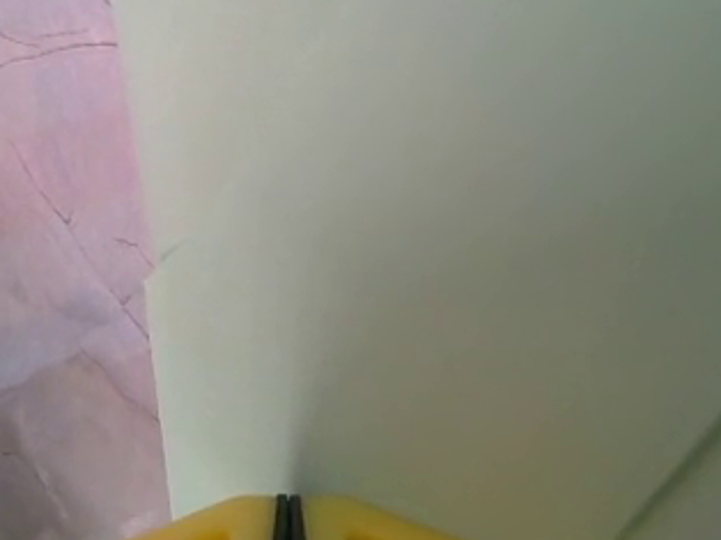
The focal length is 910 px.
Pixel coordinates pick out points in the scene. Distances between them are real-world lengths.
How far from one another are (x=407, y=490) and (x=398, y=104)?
3.7cm

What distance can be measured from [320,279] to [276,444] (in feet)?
0.084

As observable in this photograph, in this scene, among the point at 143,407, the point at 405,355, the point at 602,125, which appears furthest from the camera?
the point at 143,407

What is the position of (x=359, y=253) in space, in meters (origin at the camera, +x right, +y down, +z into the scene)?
(0.000, -0.001, 0.077)

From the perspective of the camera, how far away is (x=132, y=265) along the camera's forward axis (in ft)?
0.365

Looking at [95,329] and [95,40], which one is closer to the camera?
[95,40]

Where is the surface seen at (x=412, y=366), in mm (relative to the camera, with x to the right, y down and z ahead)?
(4, 8, 77)

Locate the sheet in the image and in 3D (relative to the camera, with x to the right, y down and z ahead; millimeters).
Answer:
[517,106], at (10, -11, 59)

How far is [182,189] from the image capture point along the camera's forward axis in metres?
0.094

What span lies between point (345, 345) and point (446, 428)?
0.040 feet

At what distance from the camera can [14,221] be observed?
13.7cm

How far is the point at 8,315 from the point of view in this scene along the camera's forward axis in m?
0.155

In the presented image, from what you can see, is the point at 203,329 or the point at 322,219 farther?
the point at 203,329

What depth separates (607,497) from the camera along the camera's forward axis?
68mm

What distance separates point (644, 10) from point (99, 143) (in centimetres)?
7.2

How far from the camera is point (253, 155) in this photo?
0.083m

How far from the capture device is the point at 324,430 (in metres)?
0.091

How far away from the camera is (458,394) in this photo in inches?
2.94
